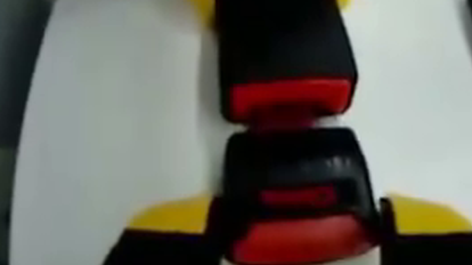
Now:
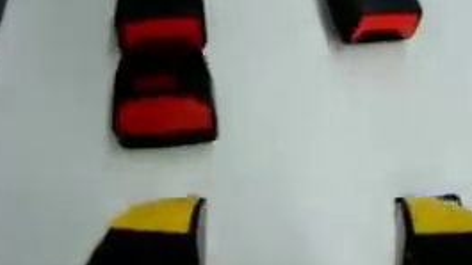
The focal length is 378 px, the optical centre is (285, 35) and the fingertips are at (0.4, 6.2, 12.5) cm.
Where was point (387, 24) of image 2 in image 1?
out of view
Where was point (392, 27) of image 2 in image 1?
out of view
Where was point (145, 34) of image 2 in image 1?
[264, 100]
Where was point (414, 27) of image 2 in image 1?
out of view
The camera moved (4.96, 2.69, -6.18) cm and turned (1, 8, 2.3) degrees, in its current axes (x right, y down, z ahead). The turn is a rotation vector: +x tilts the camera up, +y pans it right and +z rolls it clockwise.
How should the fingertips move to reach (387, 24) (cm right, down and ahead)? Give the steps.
Match in image 1: out of view, so can't triangulate
Depth: about 22.7 cm
Right of the camera: about 6.3 cm
Down from the camera: about -0.7 cm
From the fingertips = (right, down, depth) - fingertips = (6.3, -0.7, 22.7) - (0.4, 6.2, 12.5) = (5.9, -6.9, 10.2) cm
Is that point where the fingertips would close? no
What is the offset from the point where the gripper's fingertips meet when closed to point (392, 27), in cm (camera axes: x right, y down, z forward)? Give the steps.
Match in image 1: out of view, so can't triangulate
Depth: about 23.2 cm
Right of the camera: about 6.8 cm
Down from the camera: about -0.5 cm
From the fingertips = (right, down, depth) - fingertips = (6.8, -0.5, 23.2) - (0.4, 6.2, 12.5) = (6.4, -6.7, 10.7) cm
Is that point where the fingertips would close? no
